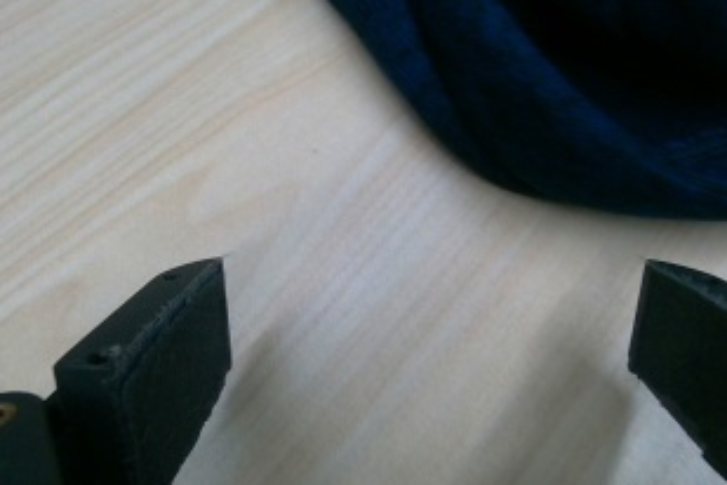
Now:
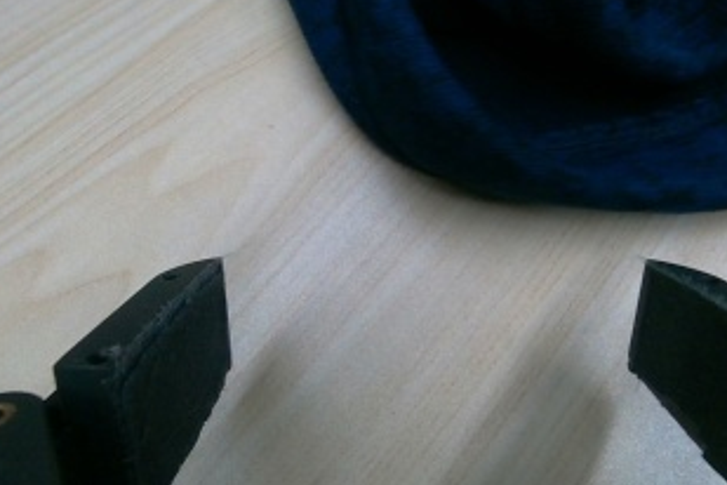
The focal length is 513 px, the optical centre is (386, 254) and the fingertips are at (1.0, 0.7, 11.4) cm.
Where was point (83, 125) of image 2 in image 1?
[118, 148]
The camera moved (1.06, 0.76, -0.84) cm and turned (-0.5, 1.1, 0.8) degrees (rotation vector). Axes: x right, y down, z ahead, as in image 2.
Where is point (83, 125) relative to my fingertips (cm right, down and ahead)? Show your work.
Match in image 1: (118, 148)
Lens distortion: small
Corrected for the turn = (118, 148) rotated by (0.5, -1.1, -0.8) degrees = (103, 146)
Shift in y = 146 - 125 = 21 px
Pixels from centre = 146 - 254 = -108 px
Depth = (focal length * move down - pixels from centre * move ahead) / shift = (513 * 0.76 - (-108) * (-0.84)) / 21 = (389.88 - 90.72) / 21 = 299.16 / 21 = 14.2 cm
Right of the camera = (x - centre x) * depth / focal length = (83 - 386) * 14.2 / 513 = -8.4 cm
Down from the camera = (y - centre y) * depth / focal length = (125 - 254) * 14.2 / 513 = -3.6 cm
Offset = (right, down, depth) - fingertips = (-8.4, -3.6, 14.2) - (1.0, 0.7, 11.4) = (-9.4, -4.3, 2.8) cm
If I closed now, would that point be between the fingertips? no
